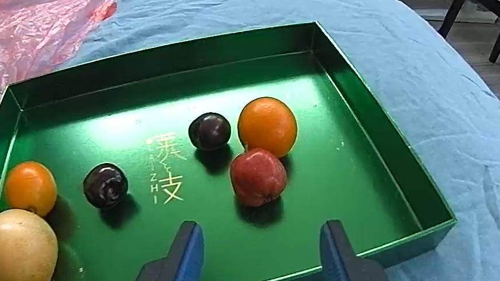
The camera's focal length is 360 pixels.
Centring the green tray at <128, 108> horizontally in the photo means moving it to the right.
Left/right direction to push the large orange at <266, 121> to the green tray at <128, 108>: left.
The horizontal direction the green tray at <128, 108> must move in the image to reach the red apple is right.
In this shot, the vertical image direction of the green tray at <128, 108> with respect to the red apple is up.
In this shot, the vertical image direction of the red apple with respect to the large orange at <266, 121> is down.
